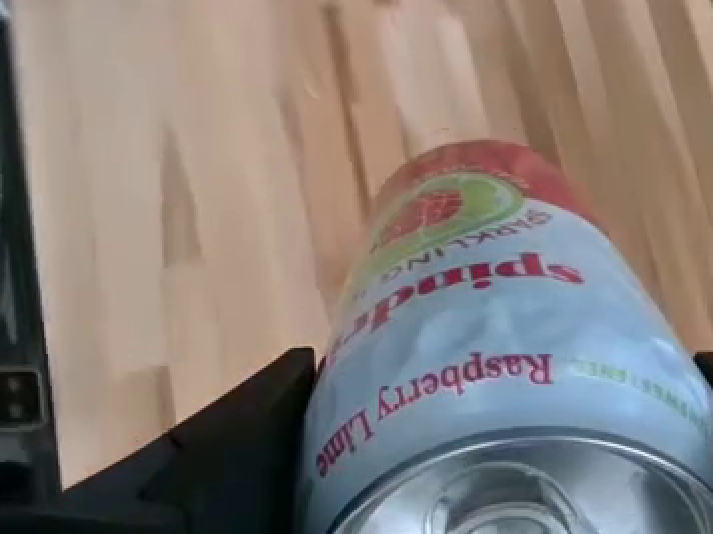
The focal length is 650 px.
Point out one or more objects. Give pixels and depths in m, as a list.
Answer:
- silver-and-pink raspberry-lime can [513,431]: 0.068 m

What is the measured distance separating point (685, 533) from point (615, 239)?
19.7cm

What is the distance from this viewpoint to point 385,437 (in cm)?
7.4

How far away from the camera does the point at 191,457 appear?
0.07 meters

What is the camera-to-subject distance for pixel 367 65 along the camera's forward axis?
300 mm

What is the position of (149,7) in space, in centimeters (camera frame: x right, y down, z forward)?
(-16.2, -20.8, 54.8)

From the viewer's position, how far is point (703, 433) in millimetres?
73

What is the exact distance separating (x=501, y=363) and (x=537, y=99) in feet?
0.74

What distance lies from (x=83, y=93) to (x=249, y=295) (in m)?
0.22

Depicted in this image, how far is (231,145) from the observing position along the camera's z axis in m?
0.51

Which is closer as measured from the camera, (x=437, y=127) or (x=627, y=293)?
(x=627, y=293)

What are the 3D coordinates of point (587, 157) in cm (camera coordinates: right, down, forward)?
(9.8, -4.7, 26.3)

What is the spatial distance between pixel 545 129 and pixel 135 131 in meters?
0.37

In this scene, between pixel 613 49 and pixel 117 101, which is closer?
pixel 613 49

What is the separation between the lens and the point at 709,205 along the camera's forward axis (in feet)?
0.80

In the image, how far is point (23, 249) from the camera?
54.3 centimetres

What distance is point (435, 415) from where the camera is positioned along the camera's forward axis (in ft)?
0.24
